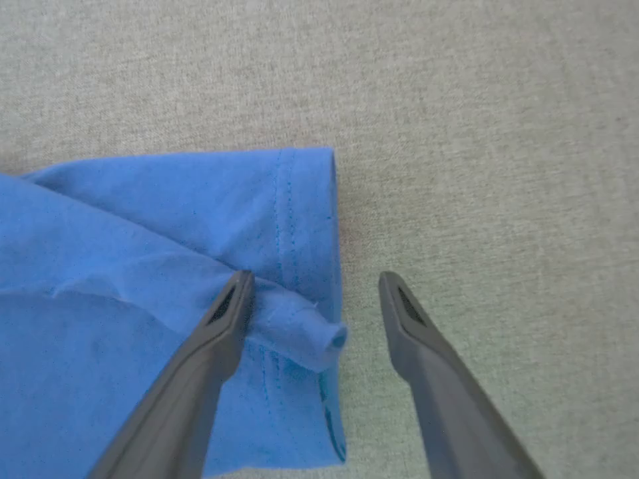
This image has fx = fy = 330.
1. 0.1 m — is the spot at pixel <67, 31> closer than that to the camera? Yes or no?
no
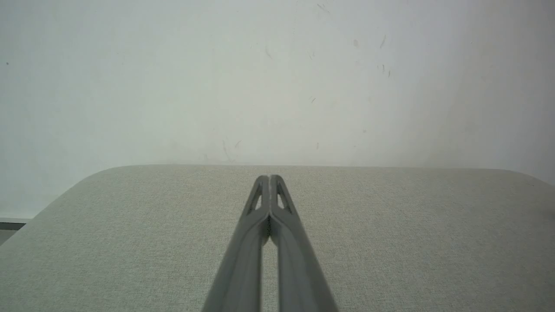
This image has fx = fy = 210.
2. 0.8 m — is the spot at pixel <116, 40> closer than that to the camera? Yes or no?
yes
